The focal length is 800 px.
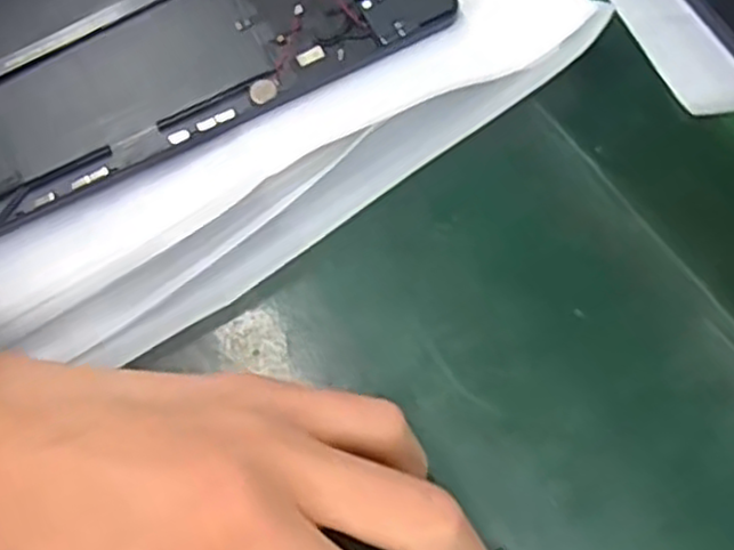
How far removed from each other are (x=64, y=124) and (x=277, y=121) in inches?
3.10

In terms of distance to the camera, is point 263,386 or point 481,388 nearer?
point 263,386

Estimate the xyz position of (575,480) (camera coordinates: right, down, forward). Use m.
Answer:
(0.058, 0.059, 0.261)

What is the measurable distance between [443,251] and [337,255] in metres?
0.035

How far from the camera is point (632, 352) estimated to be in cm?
27.1

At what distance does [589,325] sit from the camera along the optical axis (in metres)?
0.273

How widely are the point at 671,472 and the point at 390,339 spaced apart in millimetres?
86

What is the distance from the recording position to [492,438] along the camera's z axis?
0.867 ft

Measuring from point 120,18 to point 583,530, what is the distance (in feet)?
0.761

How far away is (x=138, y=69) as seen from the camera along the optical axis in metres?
0.284

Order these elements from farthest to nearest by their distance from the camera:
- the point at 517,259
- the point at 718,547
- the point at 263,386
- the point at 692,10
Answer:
the point at 692,10
the point at 517,259
the point at 718,547
the point at 263,386

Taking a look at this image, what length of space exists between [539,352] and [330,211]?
3.09 inches

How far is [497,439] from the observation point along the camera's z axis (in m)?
0.265

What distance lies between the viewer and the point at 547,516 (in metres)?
0.256

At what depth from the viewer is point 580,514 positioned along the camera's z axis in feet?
0.844

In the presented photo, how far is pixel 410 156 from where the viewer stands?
27.1 cm

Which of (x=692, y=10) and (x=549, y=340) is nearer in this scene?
(x=549, y=340)

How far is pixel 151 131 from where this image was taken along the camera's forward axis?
27.5 centimetres

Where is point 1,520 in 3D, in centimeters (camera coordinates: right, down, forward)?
(-8.9, 6.0, 19.0)

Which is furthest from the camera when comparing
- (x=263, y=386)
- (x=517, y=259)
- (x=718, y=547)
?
(x=517, y=259)

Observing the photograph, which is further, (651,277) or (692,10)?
(692,10)

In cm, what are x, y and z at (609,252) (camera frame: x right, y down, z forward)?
(7.5, -0.9, 27.8)

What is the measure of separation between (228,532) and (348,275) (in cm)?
11.2
